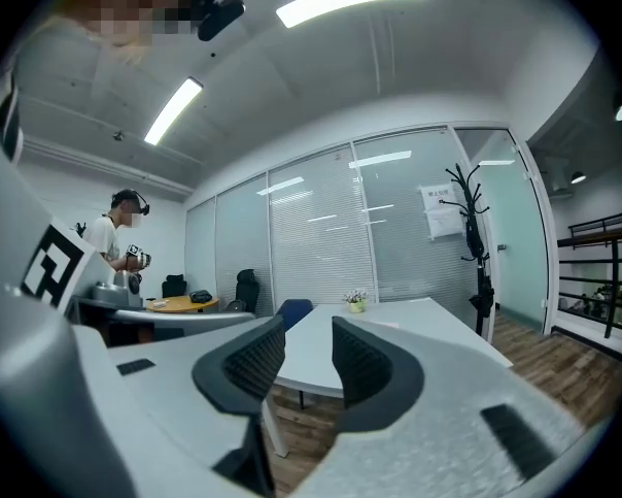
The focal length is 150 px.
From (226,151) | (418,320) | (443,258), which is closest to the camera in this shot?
(418,320)

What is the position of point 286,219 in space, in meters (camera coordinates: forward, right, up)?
(1.665, -0.266, 0.328)

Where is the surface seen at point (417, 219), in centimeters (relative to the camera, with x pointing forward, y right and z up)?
(116.3, 91.2, 24.7)

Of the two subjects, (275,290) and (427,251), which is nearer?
(427,251)

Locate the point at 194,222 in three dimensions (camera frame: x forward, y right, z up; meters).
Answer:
(2.510, -2.235, 0.494)

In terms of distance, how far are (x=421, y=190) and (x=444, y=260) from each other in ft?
2.059

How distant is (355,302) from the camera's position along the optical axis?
3.584ft

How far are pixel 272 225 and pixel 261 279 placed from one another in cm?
65.0

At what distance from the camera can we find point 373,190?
1.326 m

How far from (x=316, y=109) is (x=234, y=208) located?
1.782 meters

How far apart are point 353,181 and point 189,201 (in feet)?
10.664

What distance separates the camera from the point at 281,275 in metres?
1.647

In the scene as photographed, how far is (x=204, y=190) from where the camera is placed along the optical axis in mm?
2461

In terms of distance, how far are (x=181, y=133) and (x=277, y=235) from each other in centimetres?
301.1

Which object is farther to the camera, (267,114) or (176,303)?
(267,114)

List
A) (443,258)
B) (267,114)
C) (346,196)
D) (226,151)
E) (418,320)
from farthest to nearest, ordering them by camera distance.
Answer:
(226,151) → (267,114) → (346,196) → (443,258) → (418,320)

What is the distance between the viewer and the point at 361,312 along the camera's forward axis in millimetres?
1065

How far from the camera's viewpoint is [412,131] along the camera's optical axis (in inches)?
45.79

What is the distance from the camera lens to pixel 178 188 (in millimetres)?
2433

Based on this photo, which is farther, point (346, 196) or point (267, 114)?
point (267, 114)

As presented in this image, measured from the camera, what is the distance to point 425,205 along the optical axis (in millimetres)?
1126

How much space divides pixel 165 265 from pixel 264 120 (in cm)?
318.1

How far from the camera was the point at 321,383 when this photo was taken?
41.7cm
